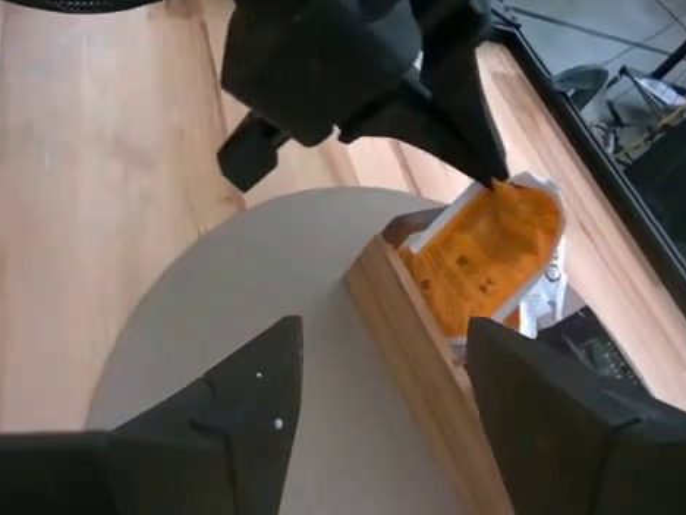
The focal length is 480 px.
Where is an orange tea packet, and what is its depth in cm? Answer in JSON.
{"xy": [478, 258], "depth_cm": 22.0}
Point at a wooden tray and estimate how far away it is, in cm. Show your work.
Position in the image: (427, 370)
Edges: (388, 225), (447, 475)
Size in pixels = √((447 − 388)² + (475 − 225)²) = 257 px
Physical size ≈ 13.9 cm
Distance from the camera = focal length × physical size / size in pixels = 480 × 13.9 / 257 = 26.0 cm
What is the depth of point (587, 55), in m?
3.043
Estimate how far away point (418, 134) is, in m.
0.199
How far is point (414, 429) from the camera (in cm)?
26.6
